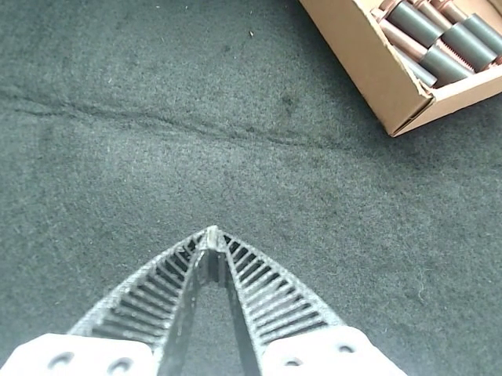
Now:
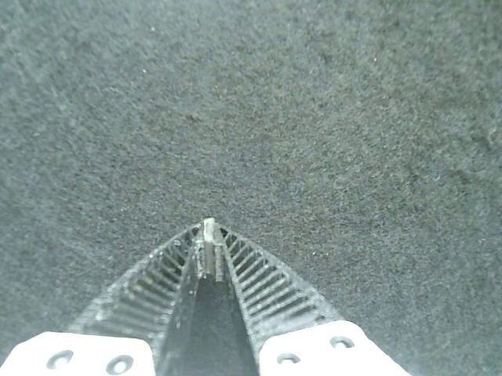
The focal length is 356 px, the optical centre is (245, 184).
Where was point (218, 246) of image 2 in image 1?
moved
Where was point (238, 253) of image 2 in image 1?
on the gripper
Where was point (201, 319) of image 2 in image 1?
out of view
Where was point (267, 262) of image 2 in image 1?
on the gripper
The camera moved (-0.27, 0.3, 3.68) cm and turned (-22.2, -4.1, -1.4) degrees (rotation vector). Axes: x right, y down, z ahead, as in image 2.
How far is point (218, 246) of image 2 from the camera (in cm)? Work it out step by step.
Same point in image 1: it moved, so can't triangulate
Estimated depth ≈ 11.7 cm
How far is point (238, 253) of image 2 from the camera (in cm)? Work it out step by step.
Same point in image 1: it moves with the camera, so can't triangulate
Estimated depth ≈ 11.3 cm
